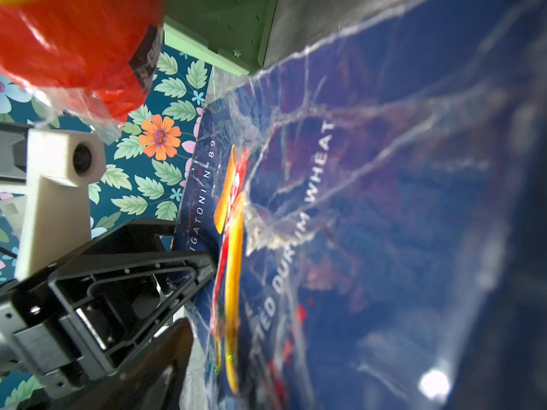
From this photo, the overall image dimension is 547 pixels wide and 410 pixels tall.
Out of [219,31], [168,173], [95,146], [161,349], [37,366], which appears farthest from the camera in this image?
[168,173]

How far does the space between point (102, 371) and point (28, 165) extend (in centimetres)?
11.8

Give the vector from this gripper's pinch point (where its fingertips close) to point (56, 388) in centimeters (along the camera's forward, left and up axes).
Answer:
(5.0, 12.8, -4.7)

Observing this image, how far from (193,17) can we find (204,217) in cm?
22.2

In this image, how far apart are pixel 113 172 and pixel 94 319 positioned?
54.3 cm

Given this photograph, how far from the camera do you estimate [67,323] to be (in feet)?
0.459

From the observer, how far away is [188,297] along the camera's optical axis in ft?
0.508

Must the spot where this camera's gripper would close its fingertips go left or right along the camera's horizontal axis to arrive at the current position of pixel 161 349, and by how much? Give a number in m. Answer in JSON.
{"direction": "left", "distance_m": 0.046}

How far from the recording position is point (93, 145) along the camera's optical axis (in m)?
0.178

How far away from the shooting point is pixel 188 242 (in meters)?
0.180

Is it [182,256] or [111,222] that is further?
[111,222]

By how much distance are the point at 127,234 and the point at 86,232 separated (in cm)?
2.8

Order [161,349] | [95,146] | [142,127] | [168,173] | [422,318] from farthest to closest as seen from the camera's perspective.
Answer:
[168,173]
[142,127]
[95,146]
[161,349]
[422,318]

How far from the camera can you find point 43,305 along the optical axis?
0.138 meters

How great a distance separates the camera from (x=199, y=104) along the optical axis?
2.084ft

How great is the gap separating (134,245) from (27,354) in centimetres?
7.6

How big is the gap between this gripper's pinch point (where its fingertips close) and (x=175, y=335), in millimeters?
45

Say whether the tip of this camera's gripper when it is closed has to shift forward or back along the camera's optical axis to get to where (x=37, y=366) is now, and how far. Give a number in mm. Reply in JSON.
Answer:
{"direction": "forward", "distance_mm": 48}

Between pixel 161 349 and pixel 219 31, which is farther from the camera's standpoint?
pixel 219 31

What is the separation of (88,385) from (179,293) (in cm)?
6.8

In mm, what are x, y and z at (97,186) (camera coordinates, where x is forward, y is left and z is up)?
(587, 403, 41)

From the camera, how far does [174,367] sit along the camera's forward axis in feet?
0.287

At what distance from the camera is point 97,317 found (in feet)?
0.477

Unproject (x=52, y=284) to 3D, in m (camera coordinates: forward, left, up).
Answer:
(0.132, 0.110, -0.037)

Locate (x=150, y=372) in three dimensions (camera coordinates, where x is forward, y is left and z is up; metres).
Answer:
(0.076, 0.036, -0.047)

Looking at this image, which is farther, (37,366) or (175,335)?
(37,366)

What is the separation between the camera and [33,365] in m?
0.143
